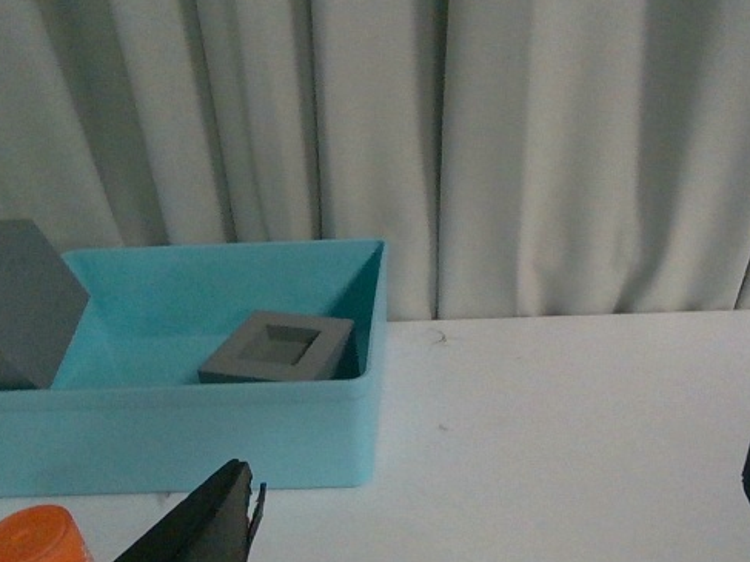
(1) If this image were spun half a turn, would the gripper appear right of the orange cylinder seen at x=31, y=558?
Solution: no
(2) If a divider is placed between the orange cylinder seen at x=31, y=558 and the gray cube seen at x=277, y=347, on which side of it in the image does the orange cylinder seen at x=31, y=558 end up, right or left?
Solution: left
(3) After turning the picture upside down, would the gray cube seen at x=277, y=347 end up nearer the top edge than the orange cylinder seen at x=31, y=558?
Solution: no
